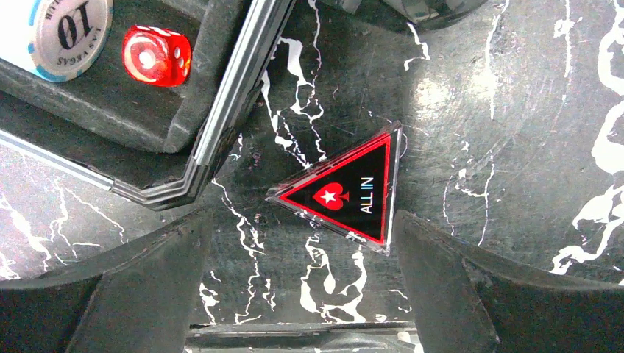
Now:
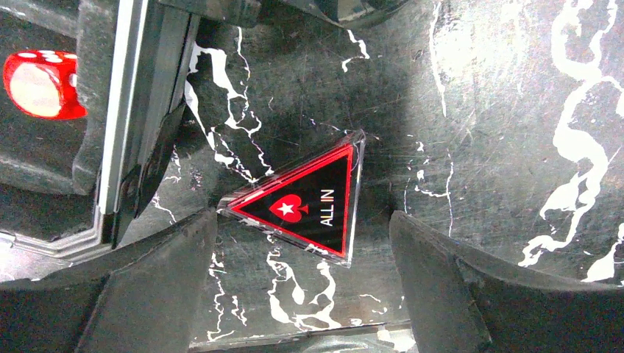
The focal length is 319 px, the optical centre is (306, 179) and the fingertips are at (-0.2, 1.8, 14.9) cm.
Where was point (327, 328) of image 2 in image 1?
[351, 322]
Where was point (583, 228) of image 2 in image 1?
[614, 242]
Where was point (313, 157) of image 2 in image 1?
[359, 144]
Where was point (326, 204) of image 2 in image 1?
[366, 192]
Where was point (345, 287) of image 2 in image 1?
[376, 280]
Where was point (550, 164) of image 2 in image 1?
[586, 174]
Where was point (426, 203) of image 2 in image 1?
[464, 202]
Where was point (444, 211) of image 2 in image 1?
[481, 211]
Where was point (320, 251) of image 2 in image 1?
[359, 239]
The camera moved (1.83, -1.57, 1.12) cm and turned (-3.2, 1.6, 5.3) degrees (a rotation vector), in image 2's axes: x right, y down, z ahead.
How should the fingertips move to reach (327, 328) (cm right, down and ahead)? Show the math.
Same point in image 1: (351, 322)
Lens distortion: small
With the camera's turn undone = (351, 322) rotated by (3.2, -1.6, -5.3) degrees = (353, 296)
Parallax in y = 296 - 328 = -32 px
Pixels from centre = 296 - 179 = 117 px
Depth = (focal length * move down - pixels from centre * move ahead) / parallax = (319 * (-1.57) - 117 * 1.12) / (-32) = (-500.83 - 131.04) / (-32) = -631.87 / (-32) = 19.7 cm
Right of the camera = (x - centre x) * depth / focal length = (327 - 306) * 19.7 / 319 = 1.3 cm
Down from the camera = (y - centre y) * depth / focal length = (328 - 179) * 19.7 / 319 = 9.2 cm
Offset = (right, down, depth) - fingertips = (1.3, 9.2, 19.7) - (-0.2, 1.8, 14.9) = (1.5, 7.4, 4.8) cm
Between the fingers? no
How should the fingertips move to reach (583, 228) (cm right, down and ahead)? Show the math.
Same point in image 1: (614, 242)
Lens distortion: small
With the camera's turn undone = (614, 242) rotated by (3.2, -1.6, -5.3) degrees = (599, 195)
Parallax in y = 195 - 228 = -33 px
Pixels from centre = 195 - 179 = 16 px
Depth = (focal length * move down - pixels from centre * move ahead) / parallax = (319 * (-1.57) - 16 * 1.12) / (-33) = (-500.83 - 17.92) / (-33) = -518.75 / (-33) = 15.7 cm
Right of the camera ≈ 13.9 cm
Down from the camera ≈ 2.4 cm
Offset = (right, down, depth) - fingertips = (13.9, 2.4, 15.7) - (-0.2, 1.8, 14.9) = (14.1, 0.6, 0.8) cm
Between the fingers? no
